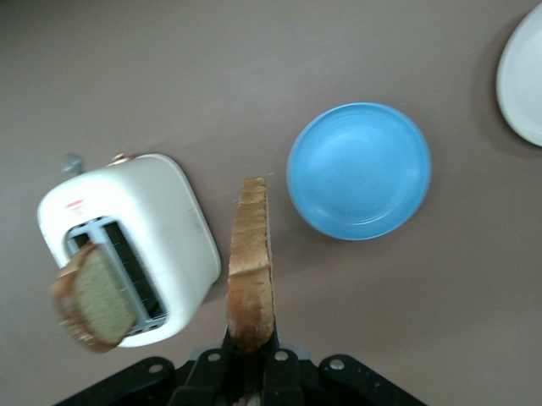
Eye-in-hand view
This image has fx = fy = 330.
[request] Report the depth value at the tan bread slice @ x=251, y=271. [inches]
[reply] Its depth is about 5.3in.
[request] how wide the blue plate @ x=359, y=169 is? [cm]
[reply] It's about 20.4cm across.
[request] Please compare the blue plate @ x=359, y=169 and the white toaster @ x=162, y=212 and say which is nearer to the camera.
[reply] The white toaster, it seems.
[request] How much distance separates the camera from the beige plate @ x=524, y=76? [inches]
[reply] The camera is 17.2in from the beige plate @ x=524, y=76.
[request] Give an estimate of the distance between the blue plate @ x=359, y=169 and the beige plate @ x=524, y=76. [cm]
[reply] Straight line: 24.6cm.
